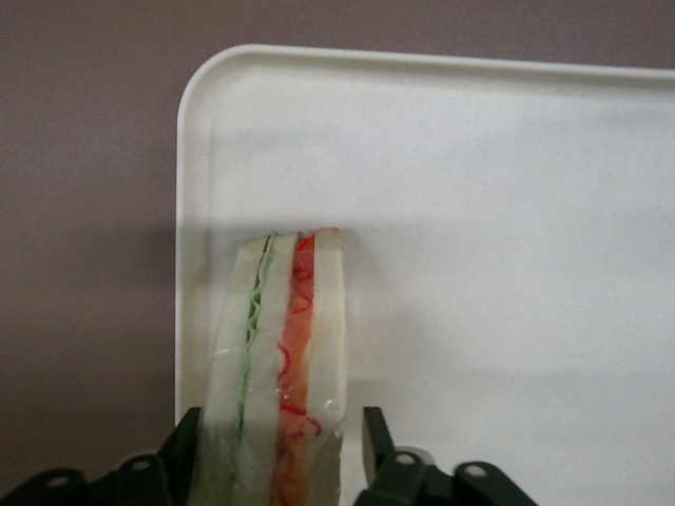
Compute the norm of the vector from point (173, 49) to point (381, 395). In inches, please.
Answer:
The Euclidean distance from point (173, 49) to point (381, 395) measures 7.6 inches.
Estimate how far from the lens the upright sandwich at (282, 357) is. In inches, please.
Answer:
The distance between the lens and the upright sandwich at (282, 357) is 5.6 inches.
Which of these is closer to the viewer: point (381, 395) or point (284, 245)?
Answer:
Of point (381, 395) and point (284, 245), the camera is closer to point (284, 245).
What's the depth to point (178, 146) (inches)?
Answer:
From where the picture was taken, point (178, 146) is about 7.3 inches away.
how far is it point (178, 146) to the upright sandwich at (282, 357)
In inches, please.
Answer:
Point (178, 146) and the upright sandwich at (282, 357) sit about 4.3 inches from each other.
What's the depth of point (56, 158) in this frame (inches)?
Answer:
The depth of point (56, 158) is 8.0 inches.
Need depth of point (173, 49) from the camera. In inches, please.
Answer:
Point (173, 49) is at a depth of 7.4 inches.
